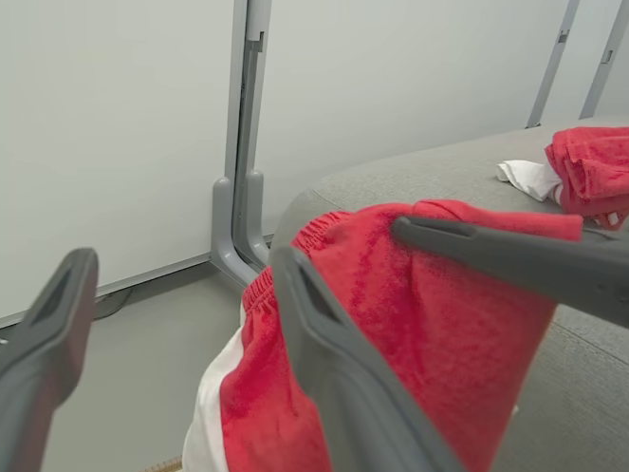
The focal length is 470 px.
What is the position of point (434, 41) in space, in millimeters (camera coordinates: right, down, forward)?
(268, -441, 1129)

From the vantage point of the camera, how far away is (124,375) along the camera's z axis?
2.398 feet

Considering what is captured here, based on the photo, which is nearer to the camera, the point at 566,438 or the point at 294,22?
the point at 566,438

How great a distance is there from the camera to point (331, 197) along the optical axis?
0.637m

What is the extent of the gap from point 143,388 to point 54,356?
0.721 m

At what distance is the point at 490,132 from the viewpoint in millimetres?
1482

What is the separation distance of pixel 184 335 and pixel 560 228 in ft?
2.473

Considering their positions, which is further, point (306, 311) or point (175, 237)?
point (175, 237)

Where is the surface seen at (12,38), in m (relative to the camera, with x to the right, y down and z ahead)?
(-0.388, -0.262, 0.530)

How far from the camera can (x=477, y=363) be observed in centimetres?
18.5

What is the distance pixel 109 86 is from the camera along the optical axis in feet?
2.140

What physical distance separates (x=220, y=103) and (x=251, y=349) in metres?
0.683

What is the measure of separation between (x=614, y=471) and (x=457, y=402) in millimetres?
302

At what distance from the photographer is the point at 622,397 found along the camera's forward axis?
0.408 m

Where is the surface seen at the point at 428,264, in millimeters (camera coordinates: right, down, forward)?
(42, 11, 192)

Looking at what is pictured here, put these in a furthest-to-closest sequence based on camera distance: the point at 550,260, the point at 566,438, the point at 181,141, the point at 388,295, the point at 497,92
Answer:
the point at 497,92
the point at 181,141
the point at 566,438
the point at 388,295
the point at 550,260

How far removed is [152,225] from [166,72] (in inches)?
10.80

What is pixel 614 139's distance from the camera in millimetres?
524

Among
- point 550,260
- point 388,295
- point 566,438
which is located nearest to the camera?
point 550,260

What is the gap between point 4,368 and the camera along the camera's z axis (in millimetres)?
65

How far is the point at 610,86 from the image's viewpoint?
56.21 inches

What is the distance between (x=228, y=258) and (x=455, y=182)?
0.477m
